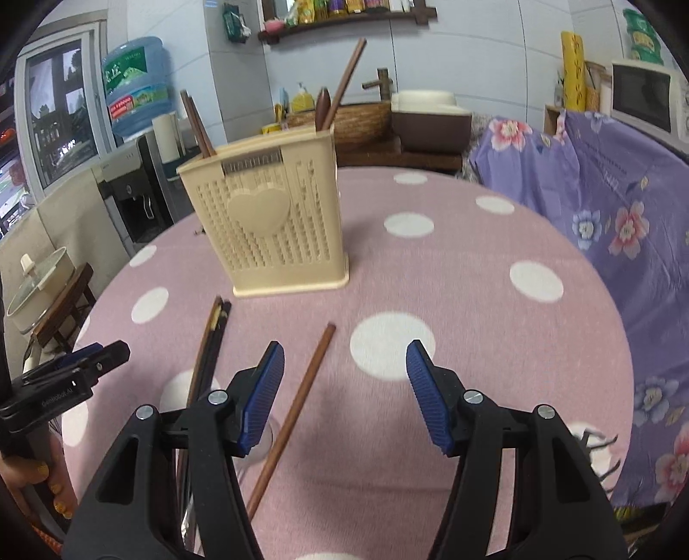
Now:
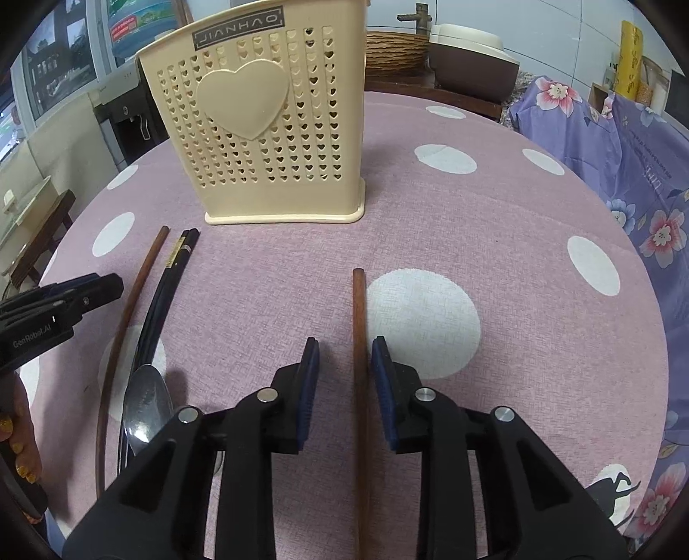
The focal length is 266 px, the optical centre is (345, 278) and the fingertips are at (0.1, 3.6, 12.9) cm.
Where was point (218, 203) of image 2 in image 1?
[246, 281]
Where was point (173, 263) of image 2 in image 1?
[216, 326]
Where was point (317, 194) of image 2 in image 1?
[315, 270]
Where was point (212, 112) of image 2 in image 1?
[239, 218]
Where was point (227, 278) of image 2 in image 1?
[258, 334]
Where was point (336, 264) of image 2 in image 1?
[334, 316]
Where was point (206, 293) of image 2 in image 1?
[245, 345]
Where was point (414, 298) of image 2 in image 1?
[387, 332]
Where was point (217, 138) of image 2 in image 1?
[243, 235]
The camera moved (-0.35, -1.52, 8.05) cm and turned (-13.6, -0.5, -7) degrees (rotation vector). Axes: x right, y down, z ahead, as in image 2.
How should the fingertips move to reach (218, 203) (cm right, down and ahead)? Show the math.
In image 1: (246, 281)
Lens distortion: too large to triangulate
Depth: about 18.3 cm
Right of the camera: about -9.8 cm
Down from the camera: about -5.8 cm
Offset = (right, down, depth) - fingertips = (-9.8, -5.8, 18.3) - (0.1, 3.6, 12.9) = (-9.9, -9.4, 5.4) cm
Between the fingers? no
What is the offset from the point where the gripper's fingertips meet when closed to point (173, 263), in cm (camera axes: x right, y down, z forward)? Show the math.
In image 1: (216, 326)
Lens distortion: too large to triangulate
Depth: about 16.5 cm
Right of the camera: about -12.6 cm
Down from the camera: about -1.1 cm
Offset = (right, down, depth) - fingertips = (-12.6, -1.1, 16.5) - (0.1, 3.6, 12.9) = (-12.7, -4.7, 3.6) cm
Between the fingers? no
